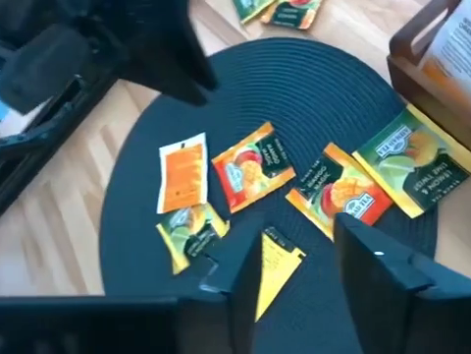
From this vantage point, how far off is the yellow packet at (191, 227)? In mm, please. -> 332
Is the orange-yellow tea packet at (183, 193) or the printed fruit label at (414, 158) the nearer one? -> printed fruit label
Exceeds 100 mm in width: the printed fruit label at (414, 158)? Reply YES or NO. -> NO
